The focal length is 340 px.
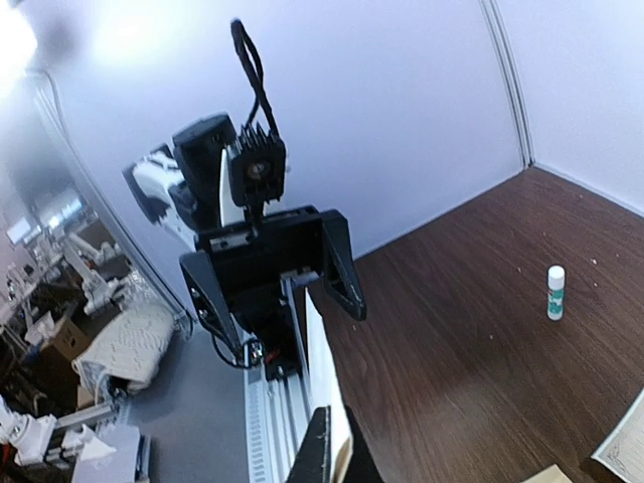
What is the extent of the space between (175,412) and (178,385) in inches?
2.84

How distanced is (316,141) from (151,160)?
348 mm

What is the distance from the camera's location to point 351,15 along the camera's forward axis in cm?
60.3

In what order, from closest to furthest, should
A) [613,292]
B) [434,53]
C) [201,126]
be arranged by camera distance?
1. [201,126]
2. [613,292]
3. [434,53]

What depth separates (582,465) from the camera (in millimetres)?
249

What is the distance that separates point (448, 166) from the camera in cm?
80.0

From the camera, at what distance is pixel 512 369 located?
0.400 metres

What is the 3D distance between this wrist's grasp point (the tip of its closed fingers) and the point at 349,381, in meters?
0.452

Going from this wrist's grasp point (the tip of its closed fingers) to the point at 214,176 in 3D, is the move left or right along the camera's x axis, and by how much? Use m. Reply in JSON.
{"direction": "left", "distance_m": 0.100}

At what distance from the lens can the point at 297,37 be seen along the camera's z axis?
60.2 centimetres

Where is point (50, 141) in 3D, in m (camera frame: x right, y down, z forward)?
(-0.643, -0.228, 0.591)

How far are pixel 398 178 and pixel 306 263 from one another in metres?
0.562

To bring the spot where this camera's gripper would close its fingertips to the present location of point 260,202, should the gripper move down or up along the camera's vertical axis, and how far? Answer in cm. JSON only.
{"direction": "up", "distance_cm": 8.0}

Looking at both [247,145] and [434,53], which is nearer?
[247,145]

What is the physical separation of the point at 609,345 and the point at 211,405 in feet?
2.195

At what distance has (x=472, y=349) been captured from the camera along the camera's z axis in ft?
1.509

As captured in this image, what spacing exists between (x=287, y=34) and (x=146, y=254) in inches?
22.75

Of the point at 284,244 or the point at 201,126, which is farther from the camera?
the point at 201,126

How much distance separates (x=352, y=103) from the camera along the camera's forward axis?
0.685 meters

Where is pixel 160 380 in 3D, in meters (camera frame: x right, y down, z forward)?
(-0.386, 0.329, 0.683)

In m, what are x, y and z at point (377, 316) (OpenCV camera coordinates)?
(0.092, 0.139, 0.603)

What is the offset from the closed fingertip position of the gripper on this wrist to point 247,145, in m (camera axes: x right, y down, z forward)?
(-0.049, -0.110, 0.101)

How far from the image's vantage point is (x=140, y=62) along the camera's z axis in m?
0.548

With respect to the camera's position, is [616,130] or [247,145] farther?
[616,130]

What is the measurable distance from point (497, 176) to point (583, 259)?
1.386 ft

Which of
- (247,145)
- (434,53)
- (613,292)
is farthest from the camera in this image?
(434,53)

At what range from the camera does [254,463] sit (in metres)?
0.433
